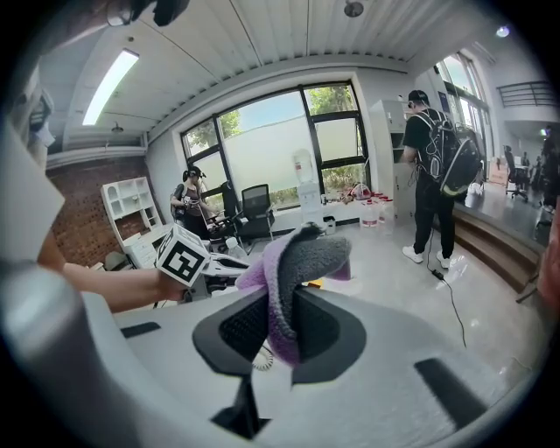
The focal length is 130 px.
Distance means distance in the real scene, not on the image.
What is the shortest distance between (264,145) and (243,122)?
655 mm

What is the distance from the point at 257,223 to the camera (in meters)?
2.009

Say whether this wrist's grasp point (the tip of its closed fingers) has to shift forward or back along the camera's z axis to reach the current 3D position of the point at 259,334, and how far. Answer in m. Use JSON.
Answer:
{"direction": "back", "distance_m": 0.027}

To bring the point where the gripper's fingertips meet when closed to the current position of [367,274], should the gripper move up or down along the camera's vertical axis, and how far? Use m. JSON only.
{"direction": "down", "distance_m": 0.499}

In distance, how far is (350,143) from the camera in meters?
2.052

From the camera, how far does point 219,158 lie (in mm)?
2424

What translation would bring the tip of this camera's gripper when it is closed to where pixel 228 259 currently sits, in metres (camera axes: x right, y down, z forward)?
(-0.113, 0.036, 0.174)

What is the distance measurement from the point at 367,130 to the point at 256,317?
2.740 m

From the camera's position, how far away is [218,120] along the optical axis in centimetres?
212.7

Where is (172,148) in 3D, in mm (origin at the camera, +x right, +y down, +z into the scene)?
(-2297, -1516, 2105)

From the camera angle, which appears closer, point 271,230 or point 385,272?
point 385,272

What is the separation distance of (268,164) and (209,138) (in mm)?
1410

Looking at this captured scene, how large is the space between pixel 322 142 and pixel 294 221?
1522mm

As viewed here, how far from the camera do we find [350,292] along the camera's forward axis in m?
1.026

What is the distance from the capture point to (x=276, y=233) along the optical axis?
2420 millimetres

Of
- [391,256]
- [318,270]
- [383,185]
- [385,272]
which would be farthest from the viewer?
[383,185]

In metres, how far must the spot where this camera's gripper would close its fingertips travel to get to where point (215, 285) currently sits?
0.178

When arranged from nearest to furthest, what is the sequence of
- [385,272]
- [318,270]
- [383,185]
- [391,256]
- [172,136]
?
[318,270]
[385,272]
[391,256]
[383,185]
[172,136]

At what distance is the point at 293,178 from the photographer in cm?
240.2

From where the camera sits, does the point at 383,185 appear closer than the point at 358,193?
Yes

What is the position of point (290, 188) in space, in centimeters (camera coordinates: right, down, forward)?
(17.7, -60.4, 247.5)

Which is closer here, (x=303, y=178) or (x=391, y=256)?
(x=391, y=256)

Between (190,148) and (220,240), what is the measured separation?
7.184 ft

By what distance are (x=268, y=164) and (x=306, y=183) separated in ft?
3.192

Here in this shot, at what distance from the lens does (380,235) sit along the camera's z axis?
1627mm

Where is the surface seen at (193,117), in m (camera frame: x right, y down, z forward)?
(-1.705, -1.990, 1.887)

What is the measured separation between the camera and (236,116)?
210.4cm
